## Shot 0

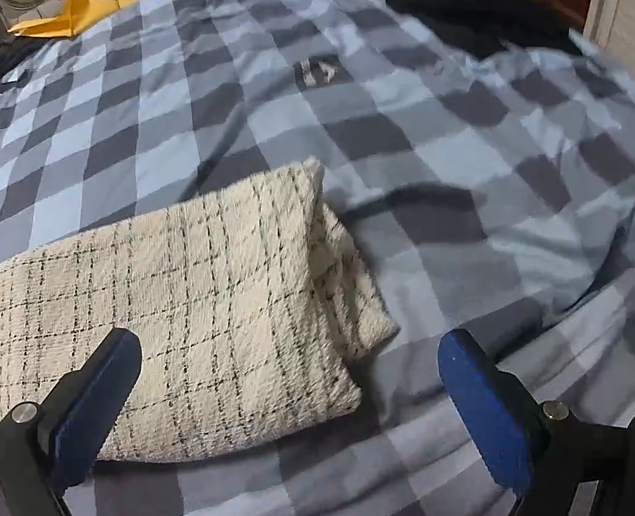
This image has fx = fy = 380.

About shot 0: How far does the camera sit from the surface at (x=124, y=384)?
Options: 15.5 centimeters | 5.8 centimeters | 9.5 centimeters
9.5 centimeters
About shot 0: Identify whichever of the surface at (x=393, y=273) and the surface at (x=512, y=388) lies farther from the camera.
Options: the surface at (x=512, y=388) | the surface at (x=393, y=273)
the surface at (x=393, y=273)
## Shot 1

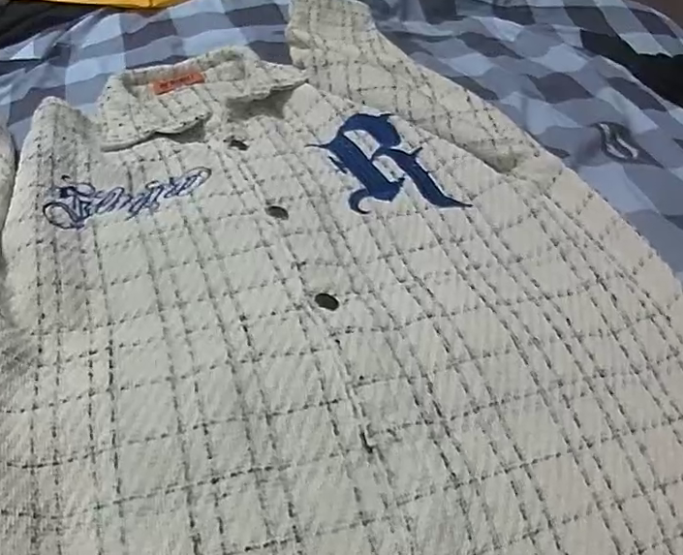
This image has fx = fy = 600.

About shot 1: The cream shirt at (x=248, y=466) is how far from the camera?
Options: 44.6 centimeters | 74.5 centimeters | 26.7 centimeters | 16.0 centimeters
26.7 centimeters
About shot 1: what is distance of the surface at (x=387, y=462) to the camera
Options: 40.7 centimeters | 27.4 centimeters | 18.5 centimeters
27.4 centimeters
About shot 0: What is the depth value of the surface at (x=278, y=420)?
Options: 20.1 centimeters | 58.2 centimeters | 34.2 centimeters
20.1 centimeters
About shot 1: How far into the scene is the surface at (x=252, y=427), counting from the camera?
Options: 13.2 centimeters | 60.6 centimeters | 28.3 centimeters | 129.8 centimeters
28.3 centimeters
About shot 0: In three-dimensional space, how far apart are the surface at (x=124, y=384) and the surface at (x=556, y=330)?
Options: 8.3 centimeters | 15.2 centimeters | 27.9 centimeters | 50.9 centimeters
27.9 centimeters
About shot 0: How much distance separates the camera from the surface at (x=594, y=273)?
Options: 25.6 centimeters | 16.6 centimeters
25.6 centimeters
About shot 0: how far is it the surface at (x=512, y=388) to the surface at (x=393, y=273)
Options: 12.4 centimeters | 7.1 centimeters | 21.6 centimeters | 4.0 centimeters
21.6 centimeters
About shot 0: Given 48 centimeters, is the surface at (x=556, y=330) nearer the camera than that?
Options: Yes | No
Yes
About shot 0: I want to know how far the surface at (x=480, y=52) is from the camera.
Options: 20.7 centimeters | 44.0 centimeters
44.0 centimeters
